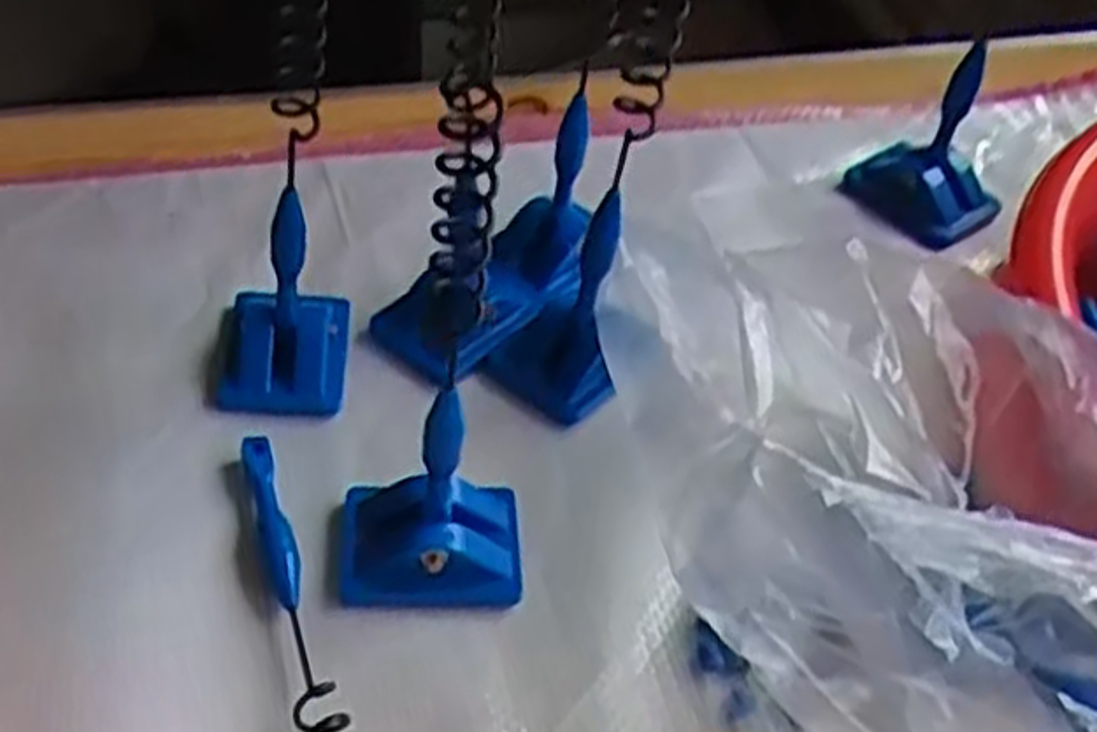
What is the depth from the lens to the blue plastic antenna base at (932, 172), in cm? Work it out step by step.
Edge pixels: (987, 41), (840, 190)
True span parallel to the image plane ≈ 6.9 cm
Span in pixels = sqrt((987 - 840)^2 + (190 - 41)^2) = 209 px
Focal length ≈ 1250 px
Depth = focal length * true span / span in pixels = 1250 * 6.9 / 209 = 41.3 cm
